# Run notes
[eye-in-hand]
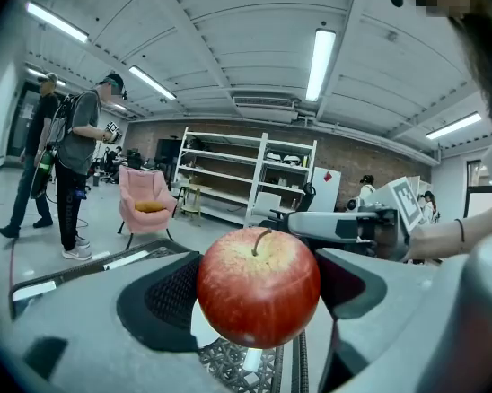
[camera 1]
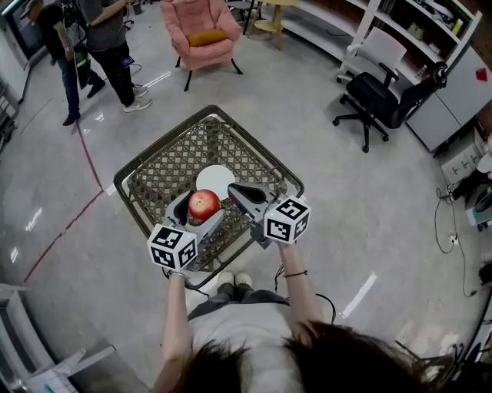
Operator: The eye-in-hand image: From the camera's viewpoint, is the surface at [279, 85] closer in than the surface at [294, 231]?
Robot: no
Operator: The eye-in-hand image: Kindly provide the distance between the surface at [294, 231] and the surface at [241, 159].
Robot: 2.78 m
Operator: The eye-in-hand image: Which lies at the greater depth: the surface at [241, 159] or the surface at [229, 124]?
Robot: the surface at [229, 124]
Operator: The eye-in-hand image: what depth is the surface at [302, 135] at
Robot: 2.92 m
